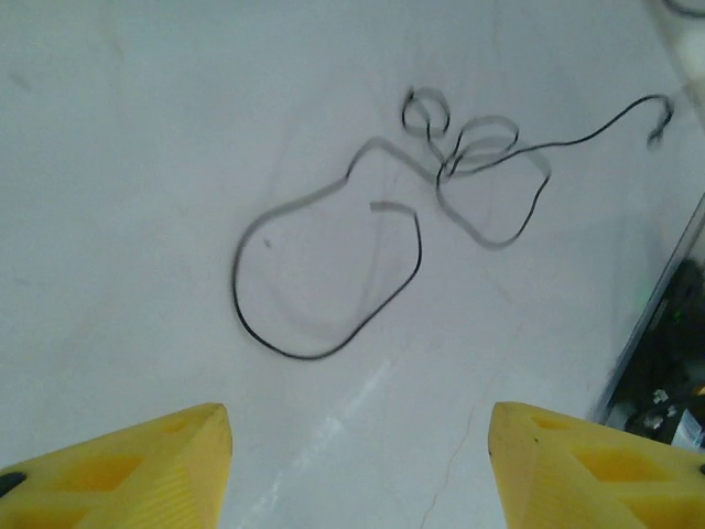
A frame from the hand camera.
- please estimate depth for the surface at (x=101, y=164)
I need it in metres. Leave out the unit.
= 0.182
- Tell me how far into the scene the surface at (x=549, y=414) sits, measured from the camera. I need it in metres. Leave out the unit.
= 0.083
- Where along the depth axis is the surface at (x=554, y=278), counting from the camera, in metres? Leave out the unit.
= 0.324
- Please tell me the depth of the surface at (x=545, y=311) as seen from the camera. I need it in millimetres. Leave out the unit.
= 312
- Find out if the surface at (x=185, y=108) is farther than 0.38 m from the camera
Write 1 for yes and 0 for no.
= 0
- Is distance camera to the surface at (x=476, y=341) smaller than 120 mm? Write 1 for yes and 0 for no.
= 0
